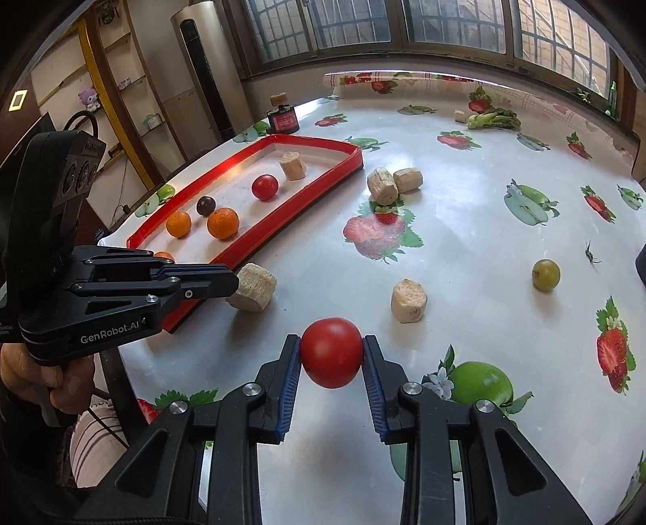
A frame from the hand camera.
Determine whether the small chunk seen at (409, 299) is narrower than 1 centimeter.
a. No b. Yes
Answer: a. No
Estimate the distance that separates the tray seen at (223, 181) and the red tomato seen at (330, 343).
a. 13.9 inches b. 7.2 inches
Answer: a. 13.9 inches
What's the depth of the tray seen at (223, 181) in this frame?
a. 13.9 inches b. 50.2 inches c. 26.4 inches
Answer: a. 13.9 inches
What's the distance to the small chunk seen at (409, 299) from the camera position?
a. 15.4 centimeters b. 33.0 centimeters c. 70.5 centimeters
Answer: a. 15.4 centimeters
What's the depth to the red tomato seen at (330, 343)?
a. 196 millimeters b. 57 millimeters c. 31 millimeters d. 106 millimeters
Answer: d. 106 millimeters
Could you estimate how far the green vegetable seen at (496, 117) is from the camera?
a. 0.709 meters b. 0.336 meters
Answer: b. 0.336 meters
